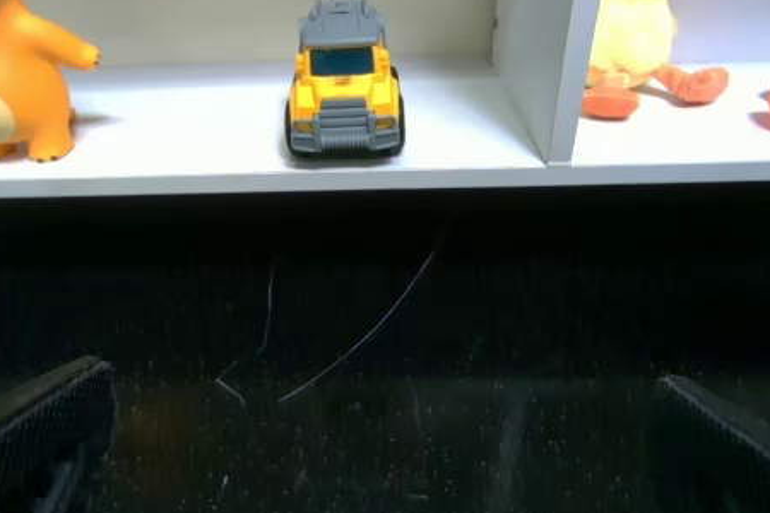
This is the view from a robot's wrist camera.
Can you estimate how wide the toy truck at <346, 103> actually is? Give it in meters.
0.053 meters
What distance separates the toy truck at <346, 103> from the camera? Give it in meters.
0.274 meters
